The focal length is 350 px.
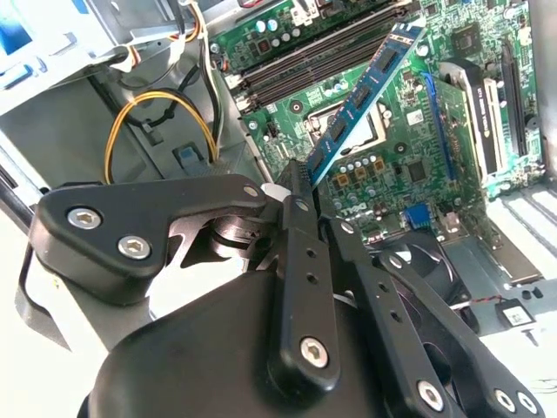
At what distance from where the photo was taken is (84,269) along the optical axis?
70 mm

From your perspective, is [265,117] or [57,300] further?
[265,117]

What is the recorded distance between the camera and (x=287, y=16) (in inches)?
10.70

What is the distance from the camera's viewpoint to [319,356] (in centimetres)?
6.6

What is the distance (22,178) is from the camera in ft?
0.620

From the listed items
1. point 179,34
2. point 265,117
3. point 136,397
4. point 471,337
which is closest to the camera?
point 136,397

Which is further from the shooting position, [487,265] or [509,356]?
[487,265]

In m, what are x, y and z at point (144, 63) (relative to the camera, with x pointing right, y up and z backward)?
(-0.119, 0.129, -0.308)

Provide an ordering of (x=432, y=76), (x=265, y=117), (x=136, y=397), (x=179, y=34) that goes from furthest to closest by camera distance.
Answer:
1. (x=265, y=117)
2. (x=432, y=76)
3. (x=179, y=34)
4. (x=136, y=397)

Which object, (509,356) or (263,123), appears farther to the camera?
(263,123)

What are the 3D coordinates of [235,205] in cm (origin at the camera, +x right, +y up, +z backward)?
(-1.3, 0.0, -10.7)

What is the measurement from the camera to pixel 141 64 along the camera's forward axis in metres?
0.309

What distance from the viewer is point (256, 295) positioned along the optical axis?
83 mm

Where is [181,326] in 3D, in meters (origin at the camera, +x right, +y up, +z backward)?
(-0.019, -0.023, -0.067)

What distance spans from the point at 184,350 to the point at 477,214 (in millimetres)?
302

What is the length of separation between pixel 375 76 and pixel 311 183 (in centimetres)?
5.4

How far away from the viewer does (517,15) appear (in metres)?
0.265

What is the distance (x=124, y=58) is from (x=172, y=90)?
0.047m

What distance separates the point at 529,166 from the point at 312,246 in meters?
0.328

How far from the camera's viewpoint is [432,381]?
71 mm

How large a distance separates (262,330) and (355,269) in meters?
0.038

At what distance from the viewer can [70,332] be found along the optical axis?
2.85 inches
